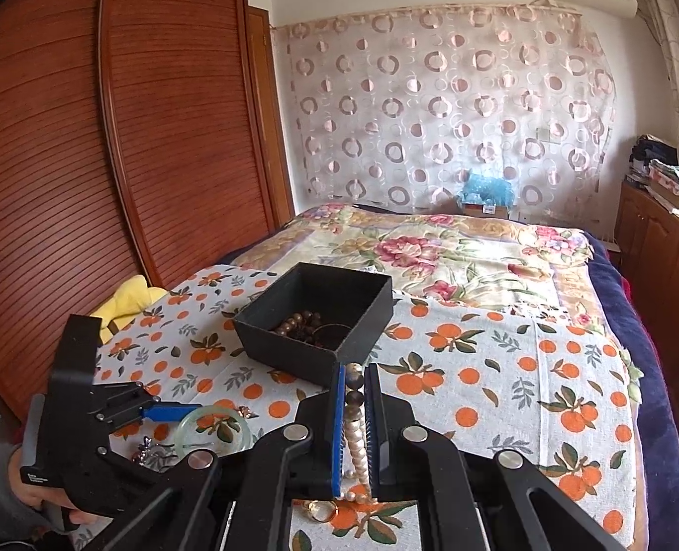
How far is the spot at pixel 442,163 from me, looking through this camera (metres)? 1.886 metres.
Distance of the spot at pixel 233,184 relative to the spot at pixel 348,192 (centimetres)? 119.5 centimetres.
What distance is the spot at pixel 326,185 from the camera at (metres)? 2.331 metres.
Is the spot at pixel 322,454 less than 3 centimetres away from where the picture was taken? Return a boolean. False
